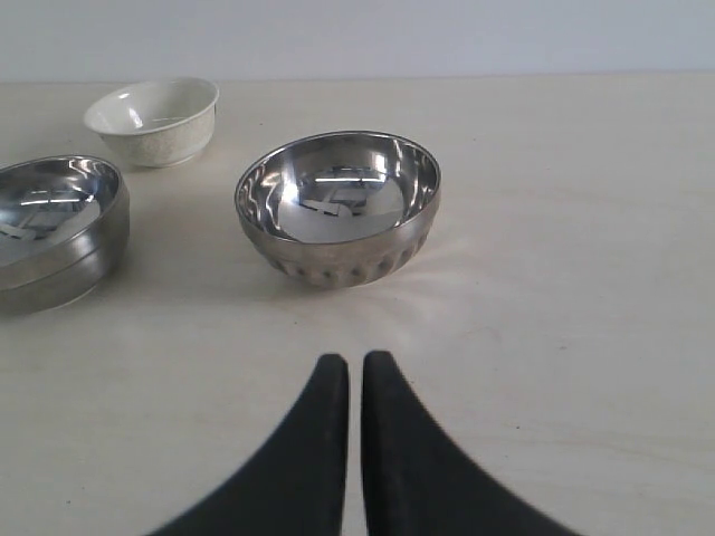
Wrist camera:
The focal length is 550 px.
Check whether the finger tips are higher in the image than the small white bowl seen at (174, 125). No.
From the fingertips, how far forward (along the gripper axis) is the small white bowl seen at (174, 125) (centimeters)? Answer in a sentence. Counting only the direction the gripper points, the small white bowl seen at (174, 125) is ahead of the jaw tips by 39.7 centimeters.
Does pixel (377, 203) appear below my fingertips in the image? No.
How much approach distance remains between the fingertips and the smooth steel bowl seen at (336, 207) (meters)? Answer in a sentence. Looking down the gripper's axis, the fingertips are behind the smooth steel bowl seen at (336, 207) by 0.266 meters.
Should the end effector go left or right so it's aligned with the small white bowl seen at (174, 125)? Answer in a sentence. To grasp the small white bowl seen at (174, 125), the jaws have to slide left.
